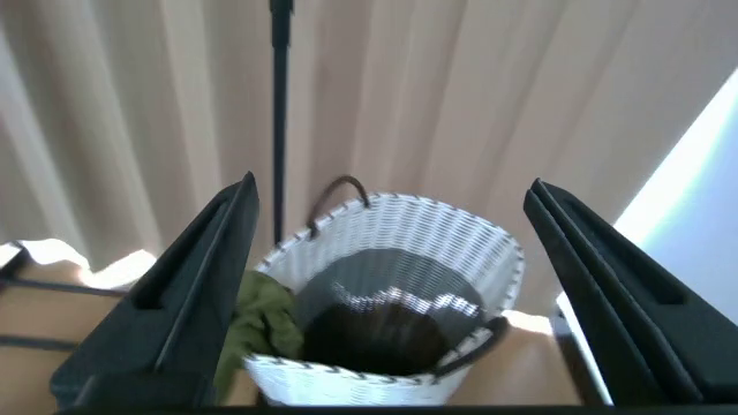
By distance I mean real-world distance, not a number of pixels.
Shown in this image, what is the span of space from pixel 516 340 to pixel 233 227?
1.012 metres

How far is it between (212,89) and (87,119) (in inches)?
10.47

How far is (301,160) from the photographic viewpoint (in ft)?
2.754

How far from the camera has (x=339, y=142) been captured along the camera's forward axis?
0.813 meters

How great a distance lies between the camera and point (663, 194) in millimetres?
737

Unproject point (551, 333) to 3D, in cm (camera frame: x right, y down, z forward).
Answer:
(51.2, 34.6, 102.1)

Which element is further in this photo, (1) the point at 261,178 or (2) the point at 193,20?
(1) the point at 261,178

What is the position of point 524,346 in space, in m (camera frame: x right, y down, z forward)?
(0.420, 0.367, 0.986)

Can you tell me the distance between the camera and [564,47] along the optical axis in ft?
2.401

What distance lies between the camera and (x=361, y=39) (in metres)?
0.681

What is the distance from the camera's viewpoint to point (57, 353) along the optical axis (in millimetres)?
783

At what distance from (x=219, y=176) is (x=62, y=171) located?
309 mm

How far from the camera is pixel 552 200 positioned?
0.577ft

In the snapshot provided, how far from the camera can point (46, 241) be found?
2.957 ft

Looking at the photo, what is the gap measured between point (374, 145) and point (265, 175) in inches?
10.09

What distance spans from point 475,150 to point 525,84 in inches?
6.85

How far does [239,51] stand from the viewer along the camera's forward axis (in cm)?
67.7

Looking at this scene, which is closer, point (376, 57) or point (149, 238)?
point (376, 57)

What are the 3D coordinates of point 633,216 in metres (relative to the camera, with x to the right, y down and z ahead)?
(0.581, 0.017, 0.802)

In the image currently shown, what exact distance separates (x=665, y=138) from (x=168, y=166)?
104.6cm

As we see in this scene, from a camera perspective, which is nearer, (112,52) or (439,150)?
(112,52)
